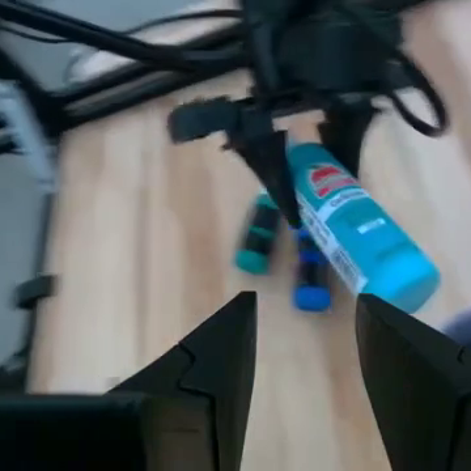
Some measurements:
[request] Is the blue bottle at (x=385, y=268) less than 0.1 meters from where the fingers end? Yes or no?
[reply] No
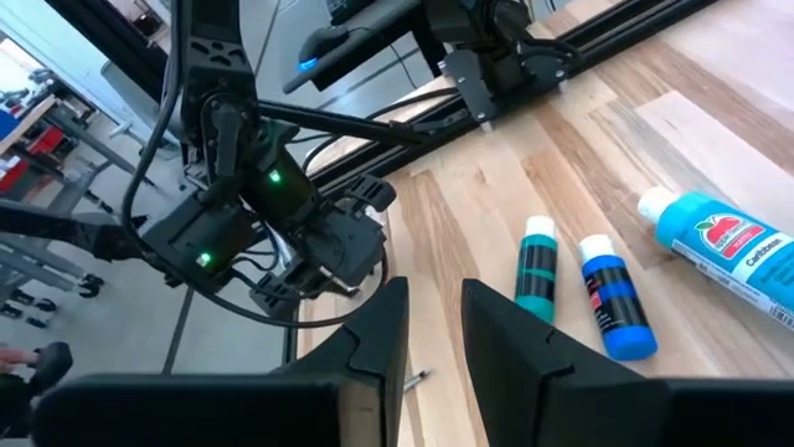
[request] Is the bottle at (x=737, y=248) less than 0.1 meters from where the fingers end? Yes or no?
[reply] No
